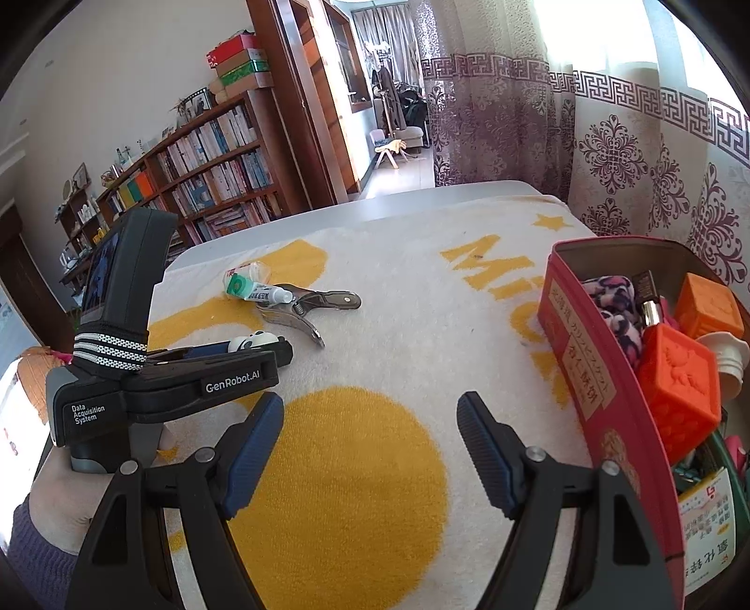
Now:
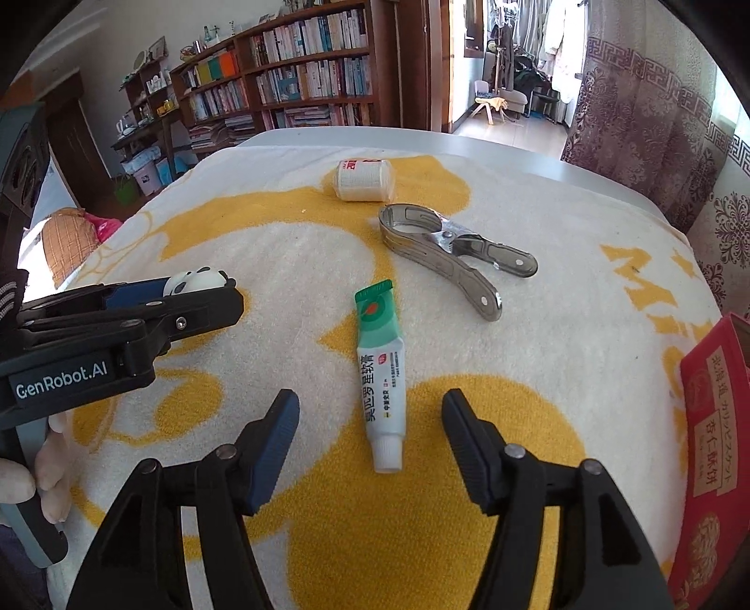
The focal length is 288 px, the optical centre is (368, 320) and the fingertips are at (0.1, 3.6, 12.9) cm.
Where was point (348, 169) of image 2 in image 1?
[230, 277]
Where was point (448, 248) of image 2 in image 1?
[299, 308]
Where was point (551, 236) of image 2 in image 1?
[390, 268]
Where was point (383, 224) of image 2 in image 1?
[259, 308]
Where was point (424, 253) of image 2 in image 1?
[282, 320]
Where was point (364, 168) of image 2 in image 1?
[240, 273]
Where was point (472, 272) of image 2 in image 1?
[305, 322]
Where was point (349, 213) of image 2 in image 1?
[241, 308]
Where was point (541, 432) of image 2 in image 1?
[370, 415]
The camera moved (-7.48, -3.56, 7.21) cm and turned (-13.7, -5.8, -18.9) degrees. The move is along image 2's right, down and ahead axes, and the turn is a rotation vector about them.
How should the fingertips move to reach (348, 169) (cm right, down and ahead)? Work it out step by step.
Match in image 1: (230, 277)
Lens distortion: too large to triangulate
Depth ≈ 21.3 cm
Right of the camera ≈ -1.7 cm
Down from the camera ≈ -12.4 cm
Offset = (right, down, depth) − fingertips = (-1.7, -12.4, 21.3) − (0.1, 3.6, 12.9) = (-1.8, -16.0, 8.4) cm
Between the fingers? no
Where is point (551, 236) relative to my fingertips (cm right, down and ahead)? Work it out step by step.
Match in image 1: (390, 268)
Lens distortion: too large to triangulate
Depth ≈ 19.8 cm
Right of the camera ≈ 15.3 cm
Down from the camera ≈ -7.0 cm
Offset = (right, down, depth) − fingertips = (15.3, -7.0, 19.8) − (0.1, 3.6, 12.9) = (15.2, -10.6, 6.9) cm
Between the fingers? no
